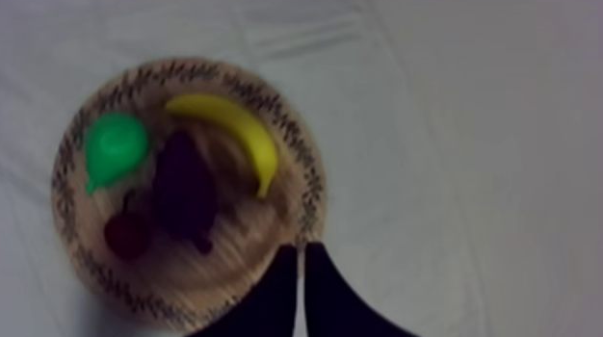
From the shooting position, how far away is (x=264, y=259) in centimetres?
40.2

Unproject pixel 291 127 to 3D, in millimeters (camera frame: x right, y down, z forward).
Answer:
(-12, -47, 432)

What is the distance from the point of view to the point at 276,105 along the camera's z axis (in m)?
0.430

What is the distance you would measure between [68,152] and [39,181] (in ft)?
0.157

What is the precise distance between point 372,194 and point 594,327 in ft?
1.269

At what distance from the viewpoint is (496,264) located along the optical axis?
0.501 meters

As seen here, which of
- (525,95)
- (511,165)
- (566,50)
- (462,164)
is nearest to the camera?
(566,50)

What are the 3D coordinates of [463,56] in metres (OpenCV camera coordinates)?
(0.218, -0.152, 0.456)

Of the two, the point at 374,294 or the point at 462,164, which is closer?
the point at 374,294

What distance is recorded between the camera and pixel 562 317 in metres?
0.417

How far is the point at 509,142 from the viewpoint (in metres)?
0.444

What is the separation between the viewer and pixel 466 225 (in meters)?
0.517

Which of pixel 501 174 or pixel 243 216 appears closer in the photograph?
pixel 243 216

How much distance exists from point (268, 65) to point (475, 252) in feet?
1.324

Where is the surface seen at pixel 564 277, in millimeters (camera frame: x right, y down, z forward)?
(364, 153, 410)

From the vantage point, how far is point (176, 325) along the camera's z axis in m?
0.353

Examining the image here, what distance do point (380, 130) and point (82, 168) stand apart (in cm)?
36.5

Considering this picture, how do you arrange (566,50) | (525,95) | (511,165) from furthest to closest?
(511,165) → (525,95) → (566,50)

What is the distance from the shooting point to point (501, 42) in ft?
1.340

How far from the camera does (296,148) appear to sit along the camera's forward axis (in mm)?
431

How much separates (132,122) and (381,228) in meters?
0.320

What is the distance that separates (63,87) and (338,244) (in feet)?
1.218

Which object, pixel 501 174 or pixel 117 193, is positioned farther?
pixel 501 174
